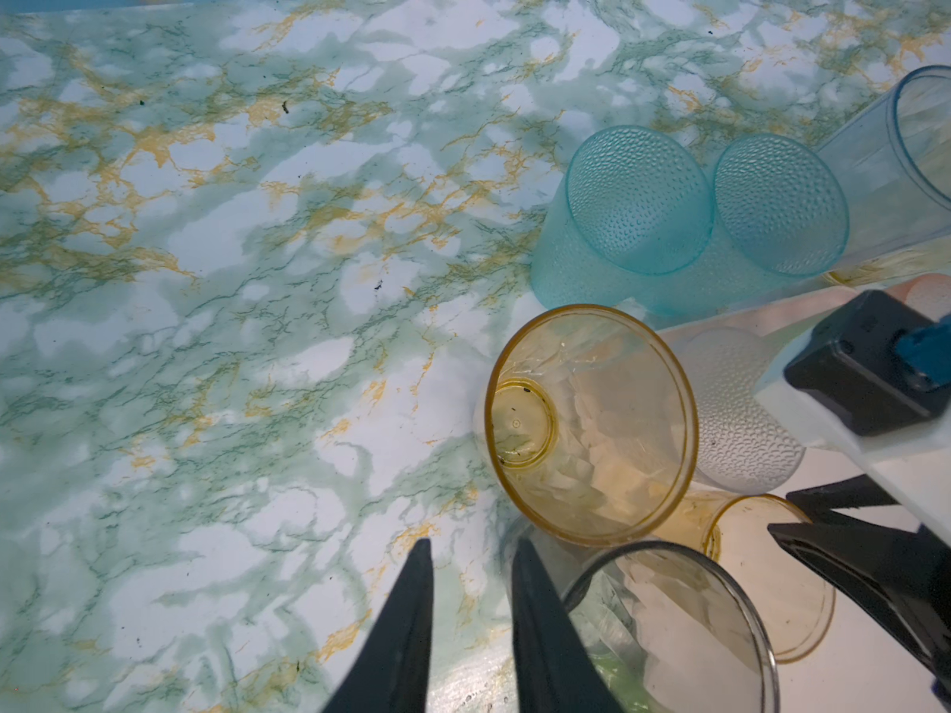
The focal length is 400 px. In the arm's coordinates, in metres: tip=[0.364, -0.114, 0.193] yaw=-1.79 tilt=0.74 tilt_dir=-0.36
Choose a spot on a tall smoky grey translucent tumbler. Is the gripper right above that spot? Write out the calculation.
Tall smoky grey translucent tumbler: at (935, 150)
Spot straight below the gripper: (433, 488)
Error right in the image ≈ 0.290 m
Error up in the image ≈ 0.180 m
Image right, in the arm's axes = (cos(yaw), sin(yaw)) = (cos(-1.79), sin(-1.79)) = (-0.217, -0.976)
Image up, in the arm's axes = (-sin(yaw), cos(yaw)) = (0.976, -0.217)
Move = error right · image right + error up · image up = 0.290 · (-0.217, -0.976) + 0.180 · (0.976, -0.217) = (0.113, -0.322) m
Target = tip + move = (0.364, -0.114) + (0.113, -0.322) = (0.477, -0.436) m
Length of the move = √(0.113² + (-0.322)²) = 0.341 m
Lined up (within 0.02 m)? 0.341 ≥ 0.02, so no
